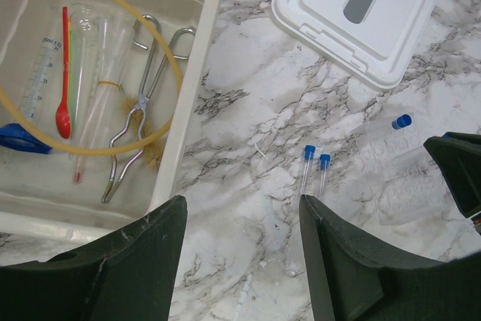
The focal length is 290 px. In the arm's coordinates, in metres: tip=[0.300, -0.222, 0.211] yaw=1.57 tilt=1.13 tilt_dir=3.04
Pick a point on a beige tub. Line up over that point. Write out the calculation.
Beige tub: pixel (188, 101)
Going straight down, the gripper lands at: (216, 221)
Error right in the picture: about -0.033 m
Error up in the picture: about 0.075 m
Picture right, in the arm's axes = (cos(yaw), sin(yaw)) = (cos(1.57), sin(1.57)) = (0.001, 1.000)
Picture up, in the arm's axes = (-sin(yaw), cos(yaw)) = (-1.000, 0.001)
Move = error right * picture right + error up * picture up = -0.033 * (0.001, 1.000) + 0.075 * (-1.000, 0.001) = (-0.075, -0.033) m
Goal = tip + move = (0.300, -0.222) + (-0.075, -0.033) = (0.225, -0.255) m
Distance to move = sqrt((-0.075)^2 + (-0.033)^2) = 0.082 m
Lined up to begin with (within 0.02 m)? 0.082 >= 0.02, so no
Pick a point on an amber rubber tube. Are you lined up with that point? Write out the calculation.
Amber rubber tube: pixel (72, 150)
Going straight down, the gripper lands at: (216, 221)
Error right in the picture: about -0.143 m
Error up in the picture: about 0.064 m
Picture right, in the arm's axes = (cos(yaw), sin(yaw)) = (cos(1.57), sin(1.57)) = (0.001, 1.000)
Picture up, in the arm's axes = (-sin(yaw), cos(yaw)) = (-1.000, 0.001)
Move = error right * picture right + error up * picture up = -0.143 * (0.001, 1.000) + 0.064 * (-1.000, 0.001) = (-0.064, -0.143) m
Goal = tip + move = (0.300, -0.222) + (-0.064, -0.143) = (0.236, -0.365) m
Distance to move = sqrt((-0.064)^2 + (-0.143)^2) = 0.157 m
Lined up (within 0.02 m)? 0.157 >= 0.02, so no
